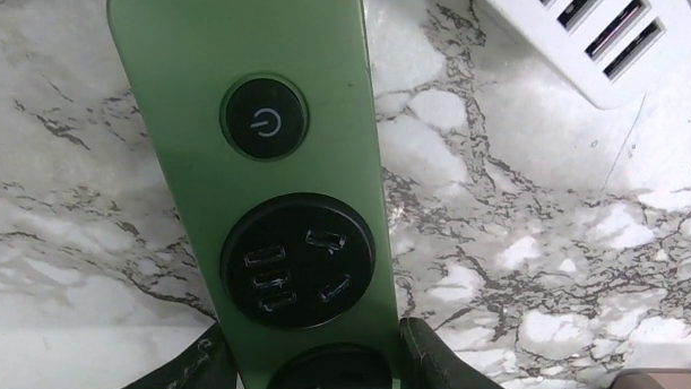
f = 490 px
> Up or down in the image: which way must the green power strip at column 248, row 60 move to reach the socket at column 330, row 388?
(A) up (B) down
B
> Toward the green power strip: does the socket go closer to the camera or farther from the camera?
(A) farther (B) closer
B
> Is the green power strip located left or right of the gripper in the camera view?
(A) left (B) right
A
